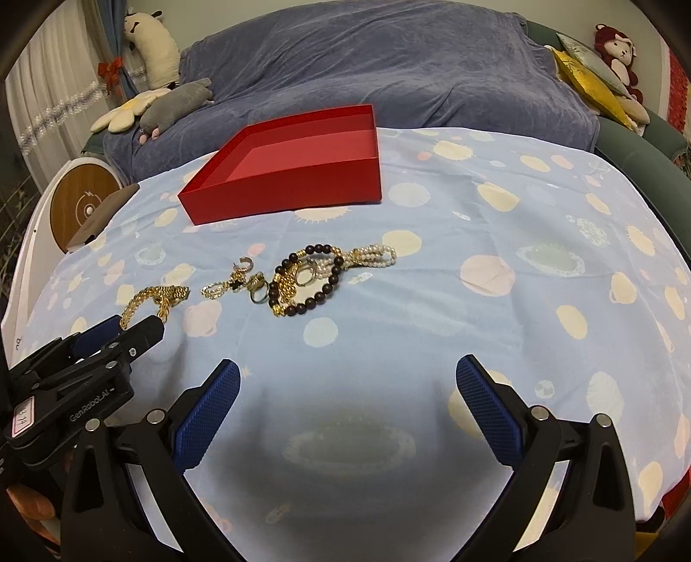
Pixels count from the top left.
<question>Report the depth value at the spot at (x=420, y=446). I need it in mm. A rough figure will do.</question>
<answer>Its depth is about 123mm.</answer>
<question>What distance separates the spot at (x=542, y=119) from the camera, in mm? A rough figure will do.</question>
<answer>Roughly 624mm from the viewpoint.</answer>
<question>what depth is the spot at (x=364, y=353) at
I need it in mm. A rough figure will do.</question>
<answer>Around 166mm.</answer>
<question>the camera and the spot at (x=362, y=342) less than 100mm apart? Answer yes or no.</question>
<answer>no</answer>
